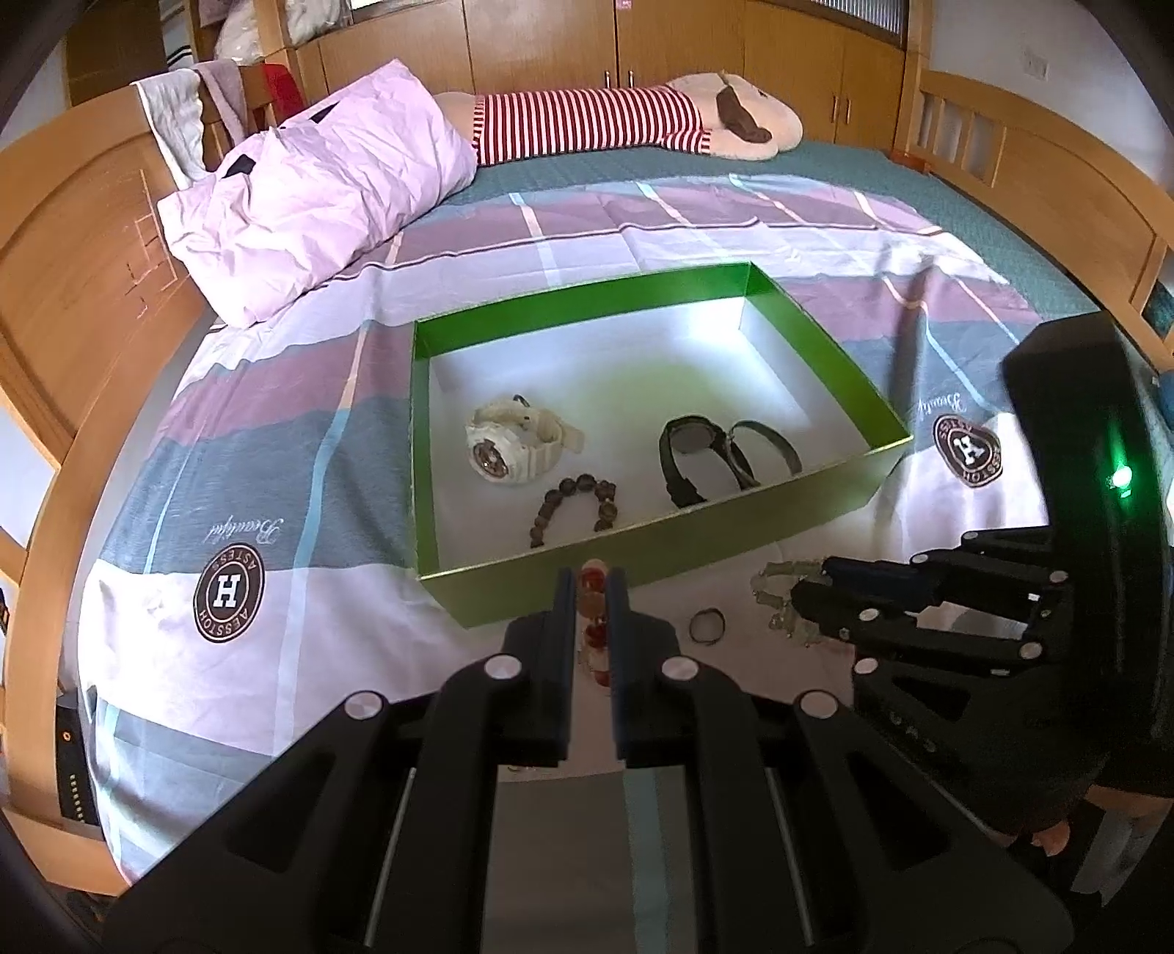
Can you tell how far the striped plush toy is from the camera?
79.7 cm from the camera.
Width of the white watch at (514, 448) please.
Somewhere near 6.7 cm.
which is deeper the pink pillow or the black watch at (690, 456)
Looks like the pink pillow.
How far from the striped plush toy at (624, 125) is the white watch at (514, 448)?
Around 92.6 cm, point to point.
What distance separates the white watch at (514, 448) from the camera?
27.3 cm from the camera.
